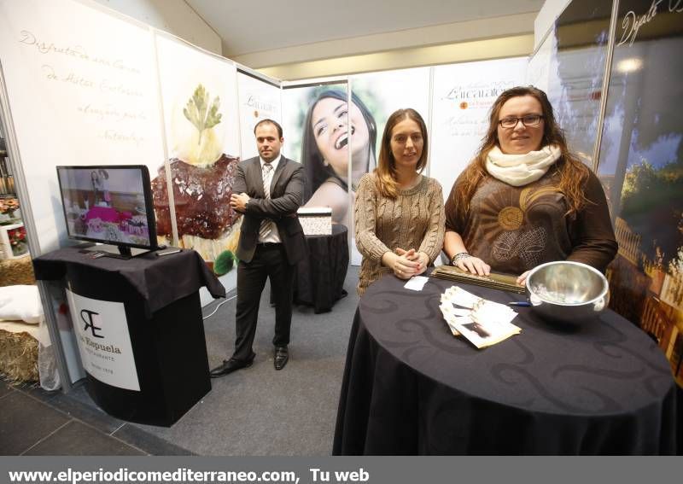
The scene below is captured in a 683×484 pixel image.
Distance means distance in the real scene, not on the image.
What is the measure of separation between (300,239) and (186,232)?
1474 mm

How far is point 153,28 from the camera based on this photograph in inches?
101

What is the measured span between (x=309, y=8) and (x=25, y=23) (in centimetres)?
332

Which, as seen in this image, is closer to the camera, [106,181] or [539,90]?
[539,90]

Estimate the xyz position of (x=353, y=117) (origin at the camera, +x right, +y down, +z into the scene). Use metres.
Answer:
(0.17, -1.68, 4.34)

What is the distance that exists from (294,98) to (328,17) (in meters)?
1.13

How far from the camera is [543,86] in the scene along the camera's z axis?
2.93 meters

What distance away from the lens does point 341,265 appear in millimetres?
3287

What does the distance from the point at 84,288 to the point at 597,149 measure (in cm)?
280

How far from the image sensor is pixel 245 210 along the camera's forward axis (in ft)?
6.56

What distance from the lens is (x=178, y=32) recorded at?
12.6 ft

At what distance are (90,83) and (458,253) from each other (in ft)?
8.33

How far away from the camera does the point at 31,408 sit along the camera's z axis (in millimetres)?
1922

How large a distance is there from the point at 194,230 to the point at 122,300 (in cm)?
161

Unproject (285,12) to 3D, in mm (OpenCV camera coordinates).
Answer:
(-745, -3061, 4285)

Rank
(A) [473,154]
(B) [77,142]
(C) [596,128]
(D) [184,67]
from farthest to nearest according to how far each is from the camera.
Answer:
1. (A) [473,154]
2. (D) [184,67]
3. (B) [77,142]
4. (C) [596,128]

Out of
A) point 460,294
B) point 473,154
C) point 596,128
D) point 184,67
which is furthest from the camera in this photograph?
point 473,154

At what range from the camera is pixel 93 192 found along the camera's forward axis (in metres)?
1.77

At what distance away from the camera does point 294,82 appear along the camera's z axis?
4.48 metres

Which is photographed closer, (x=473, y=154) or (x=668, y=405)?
(x=668, y=405)

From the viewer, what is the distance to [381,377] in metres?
0.86

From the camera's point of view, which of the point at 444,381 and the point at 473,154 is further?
the point at 473,154

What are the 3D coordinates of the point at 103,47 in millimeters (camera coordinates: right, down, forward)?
(-1628, -1333, 2201)
